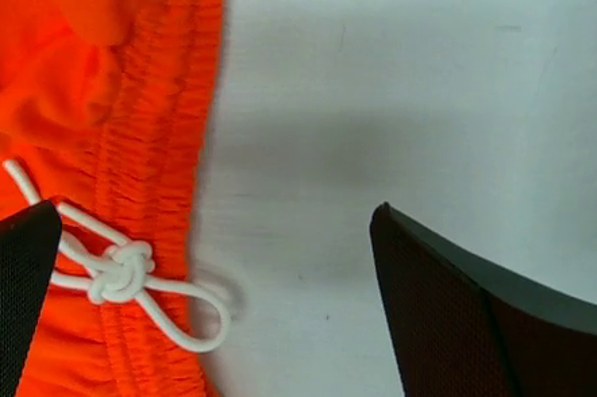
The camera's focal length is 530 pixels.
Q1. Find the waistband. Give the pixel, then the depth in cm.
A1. x=161, y=161, 24 cm

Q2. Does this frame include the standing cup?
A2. nope

